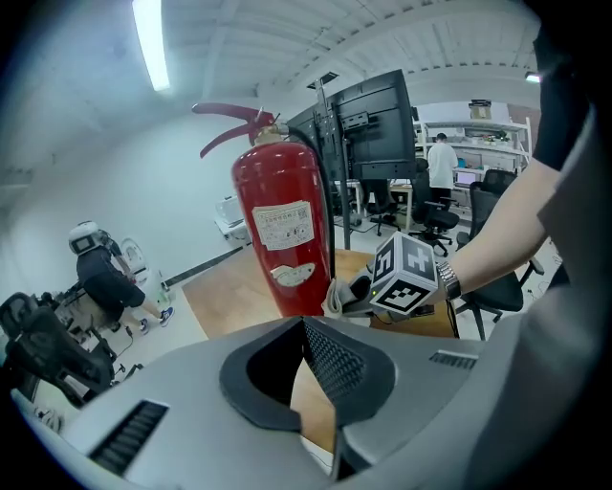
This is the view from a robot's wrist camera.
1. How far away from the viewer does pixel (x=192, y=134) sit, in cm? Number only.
157.1
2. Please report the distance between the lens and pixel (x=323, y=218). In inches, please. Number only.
8.7
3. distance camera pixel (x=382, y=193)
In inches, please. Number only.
76.4
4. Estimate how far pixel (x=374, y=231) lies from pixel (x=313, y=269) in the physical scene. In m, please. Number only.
2.515
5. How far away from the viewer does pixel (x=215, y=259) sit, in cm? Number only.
228.3
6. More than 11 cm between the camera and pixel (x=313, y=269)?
yes
